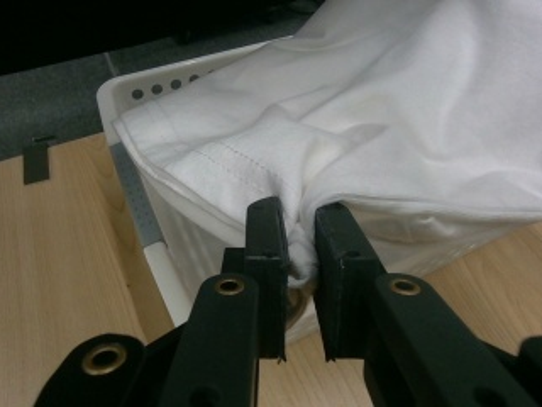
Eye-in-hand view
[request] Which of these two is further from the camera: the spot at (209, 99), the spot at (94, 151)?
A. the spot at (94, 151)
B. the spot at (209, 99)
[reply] A
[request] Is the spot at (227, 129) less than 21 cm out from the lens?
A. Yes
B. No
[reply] A
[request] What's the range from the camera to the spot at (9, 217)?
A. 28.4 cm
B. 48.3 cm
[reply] A
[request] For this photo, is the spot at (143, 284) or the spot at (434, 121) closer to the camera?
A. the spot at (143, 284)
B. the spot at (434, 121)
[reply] B
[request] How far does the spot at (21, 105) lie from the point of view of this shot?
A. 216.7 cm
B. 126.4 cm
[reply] B
